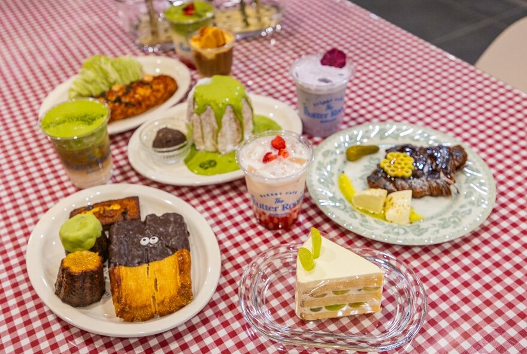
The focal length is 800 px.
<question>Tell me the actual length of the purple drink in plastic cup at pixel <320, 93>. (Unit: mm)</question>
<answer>around 110 mm</answer>
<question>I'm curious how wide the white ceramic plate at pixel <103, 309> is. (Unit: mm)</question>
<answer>About 222 mm, judging by the image.</answer>
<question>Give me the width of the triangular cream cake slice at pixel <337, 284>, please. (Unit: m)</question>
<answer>Roughly 0.090 m.</answer>
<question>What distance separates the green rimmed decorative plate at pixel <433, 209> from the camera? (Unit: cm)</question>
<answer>Somewhere near 96.0 cm.</answer>
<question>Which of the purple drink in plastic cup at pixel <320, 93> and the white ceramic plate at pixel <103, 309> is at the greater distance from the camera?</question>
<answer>the purple drink in plastic cup</answer>
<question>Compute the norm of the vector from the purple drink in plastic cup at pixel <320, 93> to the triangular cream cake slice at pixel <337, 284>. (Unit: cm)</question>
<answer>Straight line: 30.7 cm.</answer>
